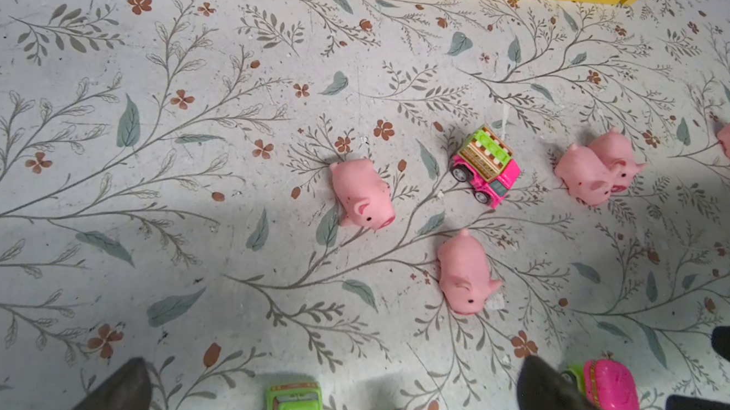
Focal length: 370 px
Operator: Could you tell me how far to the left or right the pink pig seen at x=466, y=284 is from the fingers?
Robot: right 3.3 inches
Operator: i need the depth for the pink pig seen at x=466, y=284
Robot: 8.8 inches
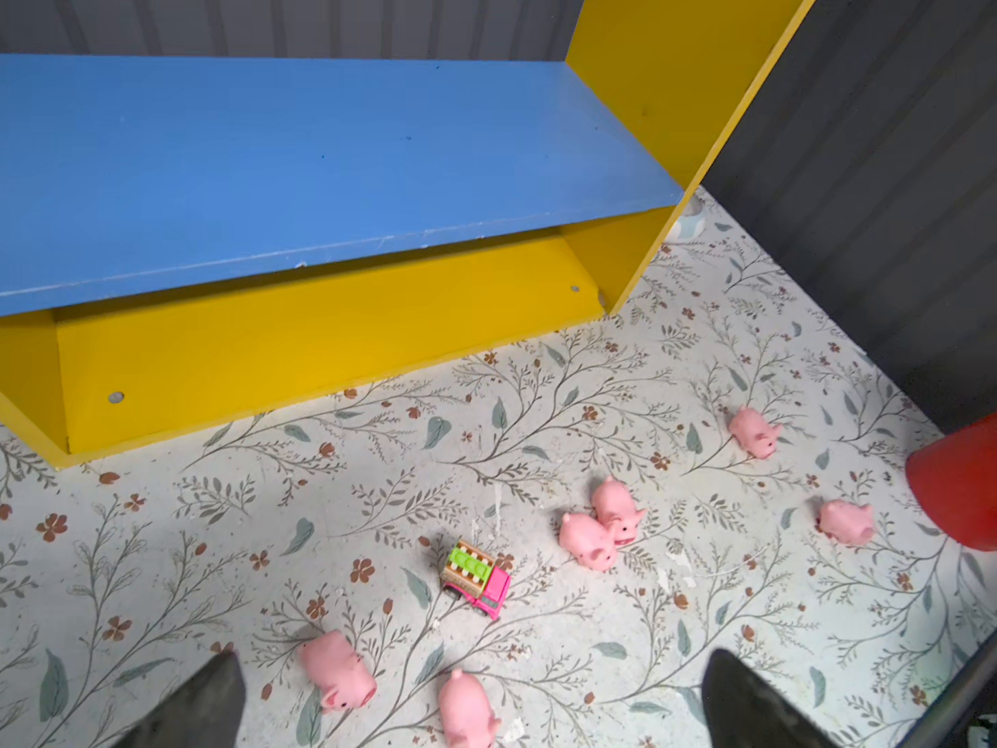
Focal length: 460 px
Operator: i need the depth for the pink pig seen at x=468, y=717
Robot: 10.7 inches
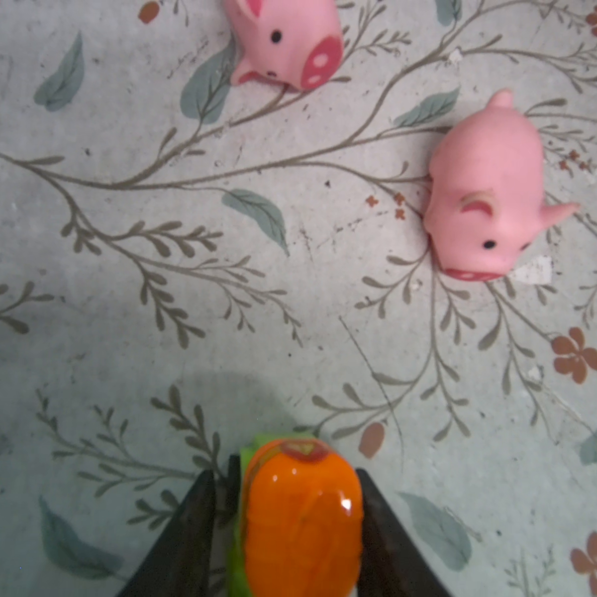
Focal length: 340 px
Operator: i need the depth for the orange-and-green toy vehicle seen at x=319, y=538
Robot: 2.7 inches
